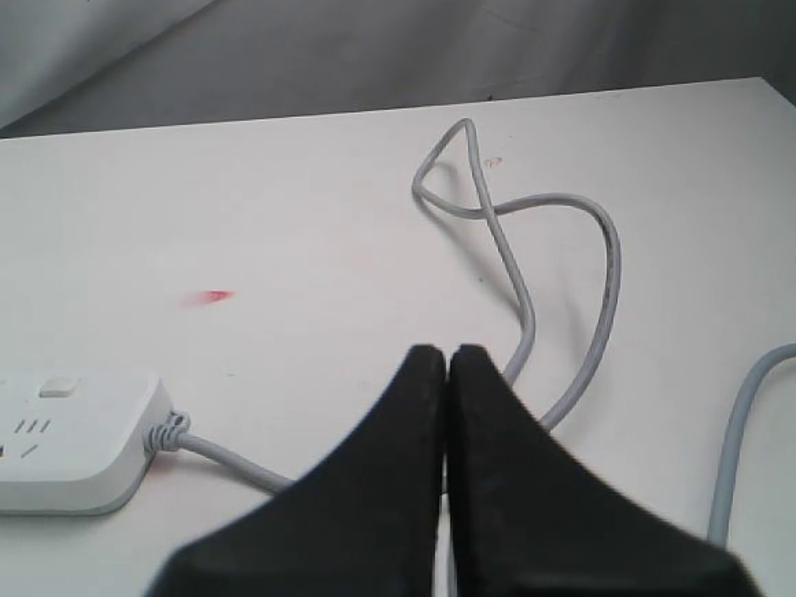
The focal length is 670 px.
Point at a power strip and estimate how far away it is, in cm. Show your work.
Pixel: (74, 456)
Edges: (85, 372), (85, 513)
Span in the image = 513 - 372 = 141 px
True span ≈ 6.8 cm
Depth = focal length * true span / span in the image = 670 * 6.8 / 141 = 32.3 cm
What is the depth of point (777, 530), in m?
0.286
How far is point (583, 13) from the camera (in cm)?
90.4
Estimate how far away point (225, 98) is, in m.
0.942
